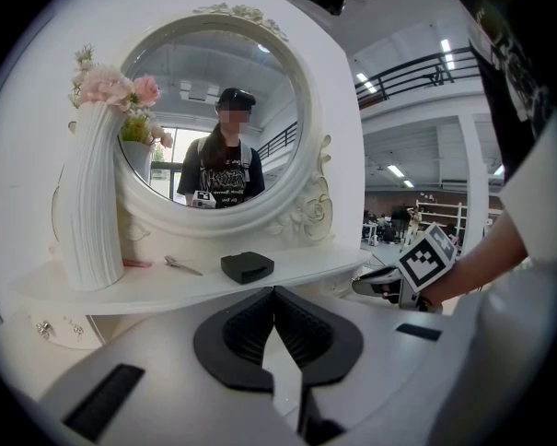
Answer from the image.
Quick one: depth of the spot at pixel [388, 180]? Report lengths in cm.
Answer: 348.1
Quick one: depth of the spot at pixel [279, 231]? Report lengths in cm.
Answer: 32.1
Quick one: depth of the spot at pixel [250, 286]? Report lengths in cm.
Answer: 17.4
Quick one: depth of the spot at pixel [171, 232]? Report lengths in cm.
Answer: 19.8
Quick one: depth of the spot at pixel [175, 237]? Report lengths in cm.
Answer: 20.7
